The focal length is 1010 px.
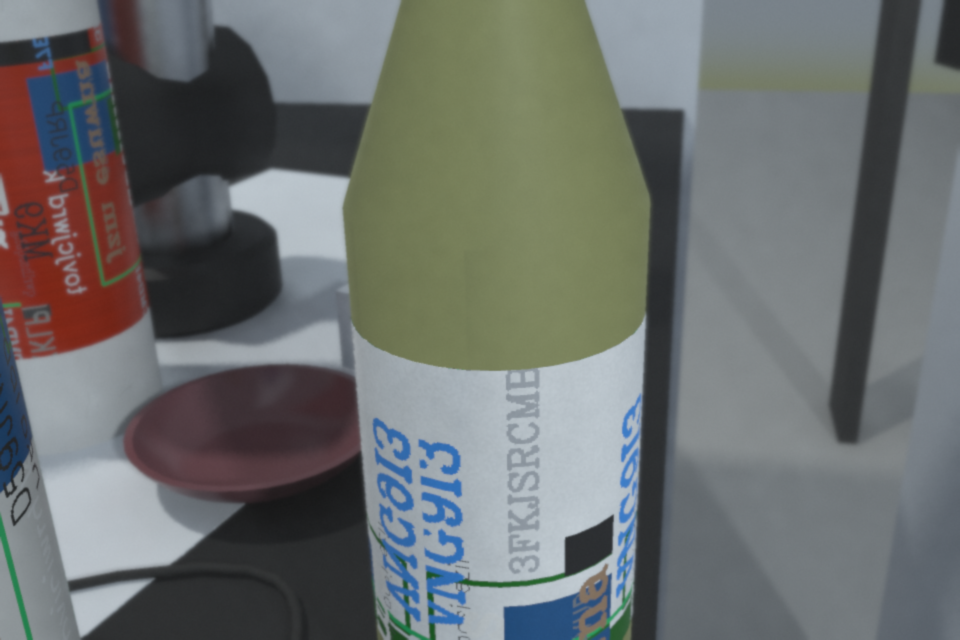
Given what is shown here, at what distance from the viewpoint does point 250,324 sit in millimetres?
487

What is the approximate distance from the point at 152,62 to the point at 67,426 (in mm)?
163

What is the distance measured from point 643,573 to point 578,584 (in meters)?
0.11

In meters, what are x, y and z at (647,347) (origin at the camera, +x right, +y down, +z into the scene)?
(0.075, 0.012, 0.454)

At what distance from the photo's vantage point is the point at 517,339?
179mm

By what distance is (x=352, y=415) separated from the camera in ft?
1.25

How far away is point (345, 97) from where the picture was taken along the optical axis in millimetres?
955

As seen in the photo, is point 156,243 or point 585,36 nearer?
point 585,36

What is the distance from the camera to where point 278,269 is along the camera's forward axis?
508mm

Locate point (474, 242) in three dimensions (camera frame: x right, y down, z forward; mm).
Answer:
(-1, -13, 172)

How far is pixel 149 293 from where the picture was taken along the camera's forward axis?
0.46 metres

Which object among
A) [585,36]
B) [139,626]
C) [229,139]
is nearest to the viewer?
[585,36]

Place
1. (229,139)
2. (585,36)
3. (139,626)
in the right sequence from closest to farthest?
(585,36), (139,626), (229,139)

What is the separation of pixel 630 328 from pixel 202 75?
0.33 meters

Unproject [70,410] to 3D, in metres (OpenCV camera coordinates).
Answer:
(-0.152, 0.034, 0.376)

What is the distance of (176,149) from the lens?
0.45 meters

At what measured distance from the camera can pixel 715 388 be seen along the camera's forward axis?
77.17 inches

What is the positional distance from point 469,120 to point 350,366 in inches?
11.01

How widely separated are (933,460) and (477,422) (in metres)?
0.84

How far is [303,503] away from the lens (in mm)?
348

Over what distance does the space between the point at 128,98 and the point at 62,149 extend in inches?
3.57

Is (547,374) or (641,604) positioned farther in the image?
(641,604)

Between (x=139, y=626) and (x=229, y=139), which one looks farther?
(x=229, y=139)
